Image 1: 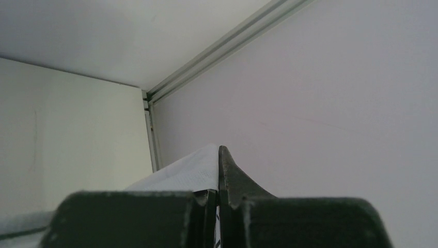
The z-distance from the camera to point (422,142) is 11 inches.
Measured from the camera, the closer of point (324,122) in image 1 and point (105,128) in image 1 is point (324,122) in image 1.
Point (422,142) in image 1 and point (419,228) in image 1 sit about 4 inches from each other.
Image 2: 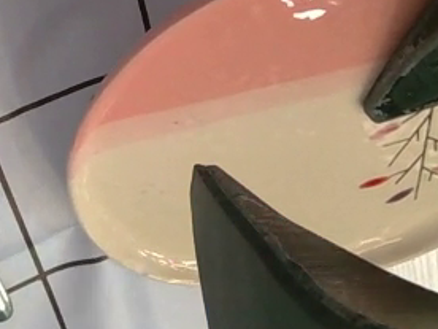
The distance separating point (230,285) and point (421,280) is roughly 14 inches.
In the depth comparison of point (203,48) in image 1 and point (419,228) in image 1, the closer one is point (419,228) in image 1.
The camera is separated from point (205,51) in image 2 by 9 inches.
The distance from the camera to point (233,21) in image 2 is 9 inches.
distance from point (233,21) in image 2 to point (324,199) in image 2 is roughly 5 inches
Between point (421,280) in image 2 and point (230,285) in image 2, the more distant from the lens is point (421,280) in image 2.
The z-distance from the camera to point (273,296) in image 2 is 4 inches.
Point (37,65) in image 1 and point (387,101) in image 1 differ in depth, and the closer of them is point (387,101) in image 1.
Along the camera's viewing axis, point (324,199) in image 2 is 12 inches out.
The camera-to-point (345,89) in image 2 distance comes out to 10 inches.
